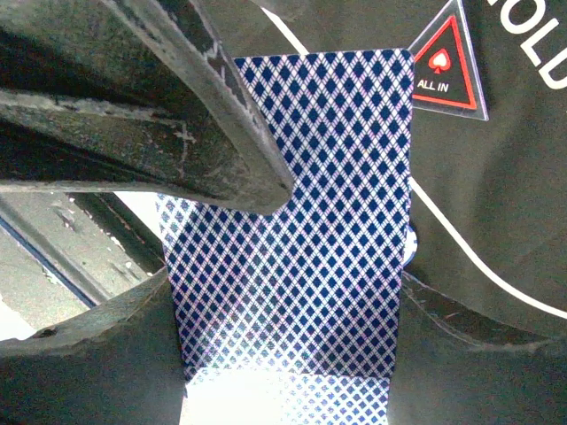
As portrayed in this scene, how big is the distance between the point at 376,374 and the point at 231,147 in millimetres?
78

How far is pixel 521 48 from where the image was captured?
217 millimetres

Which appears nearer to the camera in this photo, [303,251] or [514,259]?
[303,251]

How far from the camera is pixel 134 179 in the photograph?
7.6cm

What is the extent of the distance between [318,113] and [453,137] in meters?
0.179

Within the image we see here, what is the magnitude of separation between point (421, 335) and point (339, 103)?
0.055m

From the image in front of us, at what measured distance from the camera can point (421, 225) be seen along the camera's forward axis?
256 mm

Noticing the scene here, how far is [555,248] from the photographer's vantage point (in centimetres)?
24.9

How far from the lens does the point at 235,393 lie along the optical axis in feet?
0.379

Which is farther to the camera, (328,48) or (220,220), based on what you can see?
(328,48)

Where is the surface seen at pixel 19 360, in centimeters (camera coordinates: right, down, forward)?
(-3.3, 1.8, 4.7)

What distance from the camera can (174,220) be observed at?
99mm

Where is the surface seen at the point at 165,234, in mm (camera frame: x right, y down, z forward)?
(-31, 6, 100)

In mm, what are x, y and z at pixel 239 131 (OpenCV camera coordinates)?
(-8, -14, 66)

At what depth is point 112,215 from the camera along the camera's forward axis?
0.285 meters

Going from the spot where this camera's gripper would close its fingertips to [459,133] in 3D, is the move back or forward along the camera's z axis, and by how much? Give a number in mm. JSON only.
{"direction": "forward", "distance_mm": 86}

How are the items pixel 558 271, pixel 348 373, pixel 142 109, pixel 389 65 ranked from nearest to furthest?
pixel 142 109 → pixel 389 65 → pixel 348 373 → pixel 558 271

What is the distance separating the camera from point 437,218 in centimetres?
25.3

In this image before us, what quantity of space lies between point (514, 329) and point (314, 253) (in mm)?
46

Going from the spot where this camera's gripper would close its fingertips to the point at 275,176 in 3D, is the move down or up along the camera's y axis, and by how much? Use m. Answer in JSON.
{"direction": "up", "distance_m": 0.026}

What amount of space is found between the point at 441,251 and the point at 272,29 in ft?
0.594

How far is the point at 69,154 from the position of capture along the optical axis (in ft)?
0.231

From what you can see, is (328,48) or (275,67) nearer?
(275,67)

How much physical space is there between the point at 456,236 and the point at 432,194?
3.4 cm

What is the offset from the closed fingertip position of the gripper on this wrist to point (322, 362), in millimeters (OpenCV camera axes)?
(12, 24, -42)

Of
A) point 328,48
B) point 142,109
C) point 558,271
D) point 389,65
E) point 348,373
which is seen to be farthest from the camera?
point 558,271

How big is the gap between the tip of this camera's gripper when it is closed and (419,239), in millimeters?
144
